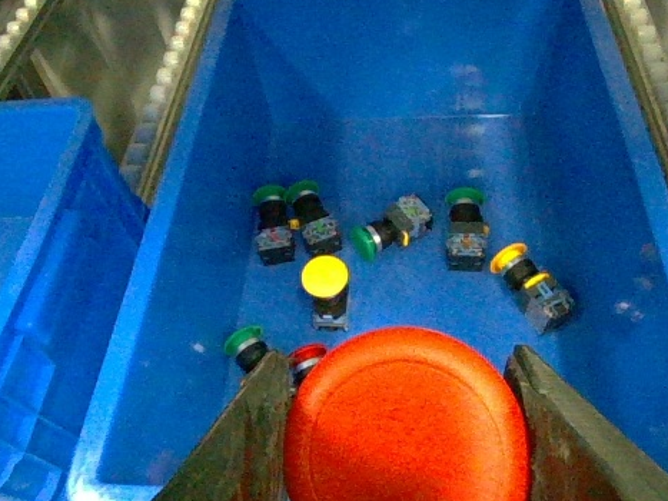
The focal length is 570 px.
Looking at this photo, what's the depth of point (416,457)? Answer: 8.4 cm.
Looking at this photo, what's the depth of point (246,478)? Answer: 7.3 cm.
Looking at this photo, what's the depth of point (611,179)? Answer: 42.6 cm.
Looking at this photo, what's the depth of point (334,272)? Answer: 47.5 cm.
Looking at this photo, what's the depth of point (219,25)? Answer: 53.4 cm.
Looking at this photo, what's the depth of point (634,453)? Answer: 7.2 cm.
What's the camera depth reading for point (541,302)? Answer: 48.3 cm.
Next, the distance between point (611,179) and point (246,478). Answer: 42.5 cm.
